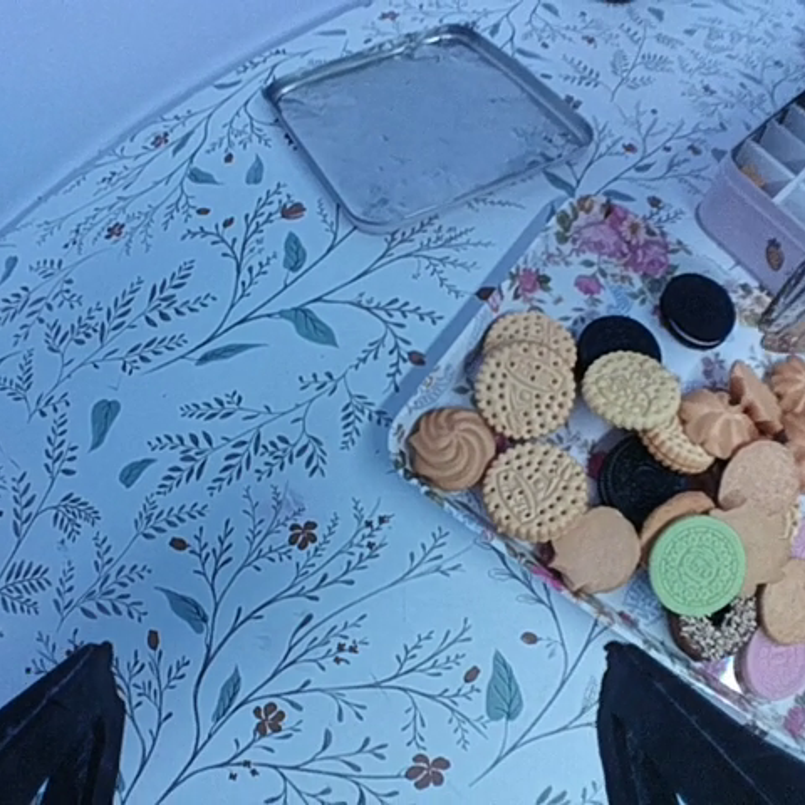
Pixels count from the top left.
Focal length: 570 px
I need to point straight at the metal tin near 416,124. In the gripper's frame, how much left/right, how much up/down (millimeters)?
To center the metal tin near 416,124 on the tool axis, the gripper moves 40 mm to the right and 99 mm up.
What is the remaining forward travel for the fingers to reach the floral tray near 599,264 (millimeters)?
250 mm forward.
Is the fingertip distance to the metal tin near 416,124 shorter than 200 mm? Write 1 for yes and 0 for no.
0
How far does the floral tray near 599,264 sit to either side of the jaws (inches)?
About 5.5 in to the right.
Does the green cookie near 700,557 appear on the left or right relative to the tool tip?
Right, as far as I can tell.
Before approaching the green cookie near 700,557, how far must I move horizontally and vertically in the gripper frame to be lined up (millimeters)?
You'd move 146 mm to the right and 65 mm down.
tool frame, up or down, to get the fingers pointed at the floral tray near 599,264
To aim directly at the floral tray near 599,264, the end effector must shift, in its own frame, up.
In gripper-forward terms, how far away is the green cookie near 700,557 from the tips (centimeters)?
It's 9.6 cm.
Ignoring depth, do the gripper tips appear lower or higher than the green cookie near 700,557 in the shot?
The gripper tips are lower in the shot.
